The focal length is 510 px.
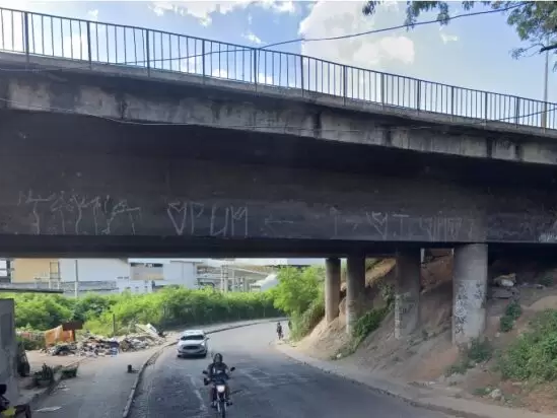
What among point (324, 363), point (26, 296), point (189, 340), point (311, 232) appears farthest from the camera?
point (26, 296)

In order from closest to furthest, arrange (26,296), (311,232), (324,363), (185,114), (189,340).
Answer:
(185,114) → (311,232) → (324,363) → (189,340) → (26,296)

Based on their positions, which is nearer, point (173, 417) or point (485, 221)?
point (173, 417)

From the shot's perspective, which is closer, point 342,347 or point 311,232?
point 311,232

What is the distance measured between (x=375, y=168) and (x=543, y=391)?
6440mm

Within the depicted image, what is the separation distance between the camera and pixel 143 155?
1082cm

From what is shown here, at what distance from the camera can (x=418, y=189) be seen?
13.9m

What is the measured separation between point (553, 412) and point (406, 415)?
10.00ft

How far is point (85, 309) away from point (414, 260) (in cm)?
4133

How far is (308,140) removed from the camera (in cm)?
1133

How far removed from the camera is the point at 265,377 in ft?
64.5

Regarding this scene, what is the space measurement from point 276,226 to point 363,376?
867 centimetres

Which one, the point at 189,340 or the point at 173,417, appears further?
the point at 189,340

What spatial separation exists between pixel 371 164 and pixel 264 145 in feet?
10.6

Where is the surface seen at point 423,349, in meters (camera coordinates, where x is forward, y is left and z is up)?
(17.01, -4.90, -4.74)

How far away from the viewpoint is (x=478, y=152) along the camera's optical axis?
1337 centimetres

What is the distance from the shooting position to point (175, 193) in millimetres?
10957

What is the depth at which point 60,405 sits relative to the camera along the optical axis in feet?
48.0

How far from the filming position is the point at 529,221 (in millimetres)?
15703

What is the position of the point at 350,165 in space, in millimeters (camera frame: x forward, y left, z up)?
(12895, -1842, 1101)

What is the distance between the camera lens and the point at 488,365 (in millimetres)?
13672

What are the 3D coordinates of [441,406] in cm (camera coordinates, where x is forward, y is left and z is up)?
(1179, -383, -462)

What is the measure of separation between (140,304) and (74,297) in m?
9.15
